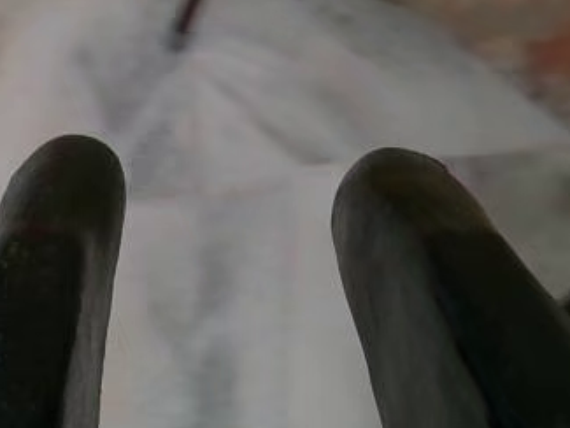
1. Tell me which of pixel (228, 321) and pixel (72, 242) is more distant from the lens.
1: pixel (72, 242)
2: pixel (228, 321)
2: pixel (228, 321)
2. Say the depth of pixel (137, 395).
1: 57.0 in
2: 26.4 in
2: 26.4 in
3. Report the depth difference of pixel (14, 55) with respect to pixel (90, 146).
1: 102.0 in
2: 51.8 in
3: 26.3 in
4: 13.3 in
3: 26.3 in
